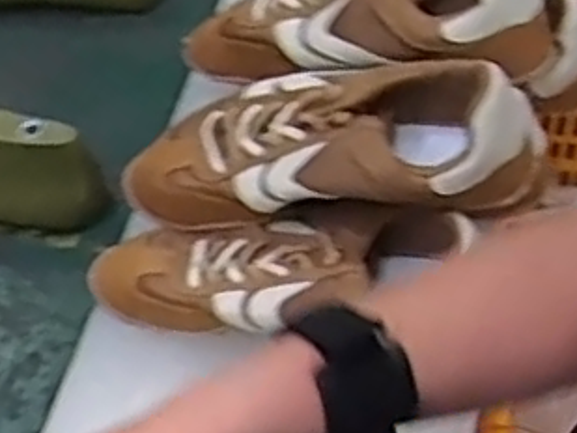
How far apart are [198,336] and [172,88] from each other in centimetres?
32.7

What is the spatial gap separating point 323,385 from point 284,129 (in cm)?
26.7

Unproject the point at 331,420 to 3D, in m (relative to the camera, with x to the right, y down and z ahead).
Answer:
(0.015, 0.074, 0.377)

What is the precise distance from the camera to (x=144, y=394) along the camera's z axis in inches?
25.36

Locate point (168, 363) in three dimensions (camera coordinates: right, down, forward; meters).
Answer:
(-0.074, 0.090, 0.643)

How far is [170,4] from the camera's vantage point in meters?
0.907

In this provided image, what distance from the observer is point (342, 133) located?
23.29 inches

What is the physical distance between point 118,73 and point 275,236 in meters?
0.343

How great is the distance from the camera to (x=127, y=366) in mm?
644

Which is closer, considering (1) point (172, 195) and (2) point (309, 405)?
(2) point (309, 405)

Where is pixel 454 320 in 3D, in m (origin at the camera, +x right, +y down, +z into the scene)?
(0.063, 0.040, 0.402)

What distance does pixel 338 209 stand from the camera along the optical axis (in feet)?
2.043

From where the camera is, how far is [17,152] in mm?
715

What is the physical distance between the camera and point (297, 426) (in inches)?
14.25

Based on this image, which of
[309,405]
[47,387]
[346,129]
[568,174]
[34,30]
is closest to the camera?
[309,405]

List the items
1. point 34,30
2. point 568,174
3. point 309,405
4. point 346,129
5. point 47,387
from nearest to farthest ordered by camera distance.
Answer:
point 309,405, point 346,129, point 47,387, point 34,30, point 568,174

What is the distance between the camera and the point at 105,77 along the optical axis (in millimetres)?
917

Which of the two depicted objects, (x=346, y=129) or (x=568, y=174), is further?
(x=568, y=174)

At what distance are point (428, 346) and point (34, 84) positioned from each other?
0.608m

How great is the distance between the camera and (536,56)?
2.267 ft

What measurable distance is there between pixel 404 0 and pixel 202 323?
0.776 feet

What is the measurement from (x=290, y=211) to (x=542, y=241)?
0.237m

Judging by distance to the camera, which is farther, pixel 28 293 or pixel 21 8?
pixel 21 8
